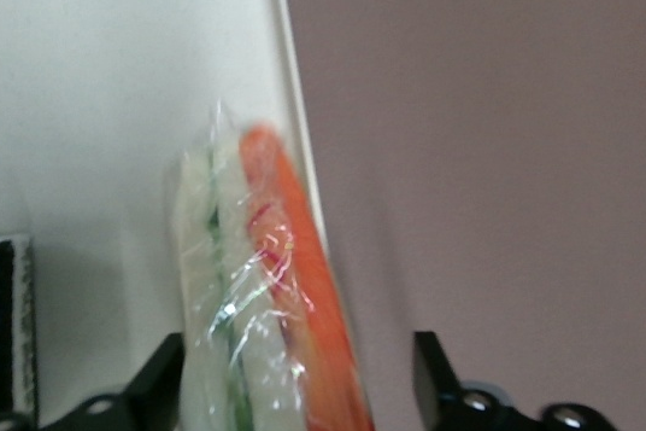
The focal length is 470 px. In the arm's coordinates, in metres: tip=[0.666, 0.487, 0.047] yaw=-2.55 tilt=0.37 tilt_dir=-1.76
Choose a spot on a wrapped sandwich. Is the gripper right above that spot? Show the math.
Wrapped sandwich: pixel (271, 316)
Where the gripper would land: (306, 343)
Error right in the picture ≈ -0.012 m
Error up in the picture ≈ 0.009 m
Picture right, in the arm's axes = (cos(yaw), sin(yaw)) = (cos(-2.55), sin(-2.55)) = (-0.830, -0.558)
Picture up, in the arm's axes = (-sin(yaw), cos(yaw)) = (0.558, -0.830)
Move = error right * picture right + error up * picture up = -0.012 * (-0.830, -0.558) + 0.009 * (0.558, -0.830) = (0.015, -0.001) m
Target = tip + move = (0.666, 0.487) + (0.015, -0.001) = (0.681, 0.486) m
Length of the move = sqrt(0.015^2 + (-0.001)^2) = 0.015 m
Lined up (within 0.02 m)? 0.015 < 0.02, so yes
